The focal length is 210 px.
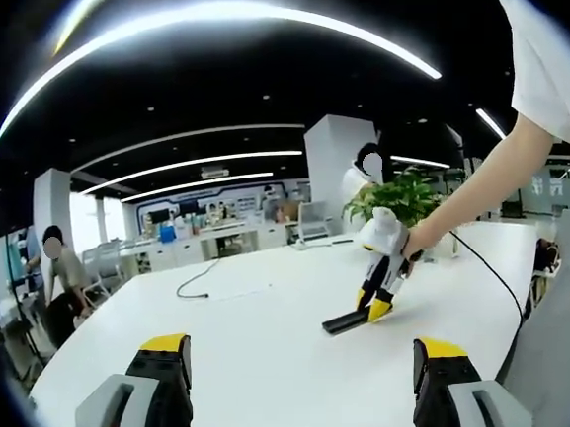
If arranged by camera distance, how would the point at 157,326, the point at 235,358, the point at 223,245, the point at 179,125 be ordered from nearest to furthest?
the point at 235,358 < the point at 157,326 < the point at 179,125 < the point at 223,245

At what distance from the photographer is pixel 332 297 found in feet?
1.544

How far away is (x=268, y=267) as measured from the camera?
0.821 meters

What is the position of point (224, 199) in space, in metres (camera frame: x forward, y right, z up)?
(4.936, -1.462, 0.353)

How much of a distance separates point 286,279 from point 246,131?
3.845 m

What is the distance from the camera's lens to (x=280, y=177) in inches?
196.74

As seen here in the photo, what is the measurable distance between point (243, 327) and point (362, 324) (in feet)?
0.789

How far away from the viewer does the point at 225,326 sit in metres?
0.393

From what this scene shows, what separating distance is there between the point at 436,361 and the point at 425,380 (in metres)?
0.012

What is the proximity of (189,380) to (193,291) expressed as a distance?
66.0cm

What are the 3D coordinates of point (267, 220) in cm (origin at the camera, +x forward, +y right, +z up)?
(336.2, -28.6, -11.0)

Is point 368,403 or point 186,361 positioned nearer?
point 186,361

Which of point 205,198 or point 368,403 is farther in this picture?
point 205,198

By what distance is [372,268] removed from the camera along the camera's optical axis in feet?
1.230

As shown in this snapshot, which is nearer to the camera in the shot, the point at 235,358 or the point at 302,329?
the point at 235,358

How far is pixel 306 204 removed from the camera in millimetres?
2899

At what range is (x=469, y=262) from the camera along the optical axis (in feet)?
1.510

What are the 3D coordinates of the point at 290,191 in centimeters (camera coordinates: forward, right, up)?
(481.6, 13.3, 50.0)

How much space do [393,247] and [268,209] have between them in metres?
3.149

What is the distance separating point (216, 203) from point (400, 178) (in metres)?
4.660

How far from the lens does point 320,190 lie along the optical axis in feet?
12.001

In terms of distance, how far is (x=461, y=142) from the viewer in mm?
1281

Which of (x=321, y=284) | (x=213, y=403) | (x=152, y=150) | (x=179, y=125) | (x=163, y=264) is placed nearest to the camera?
(x=213, y=403)
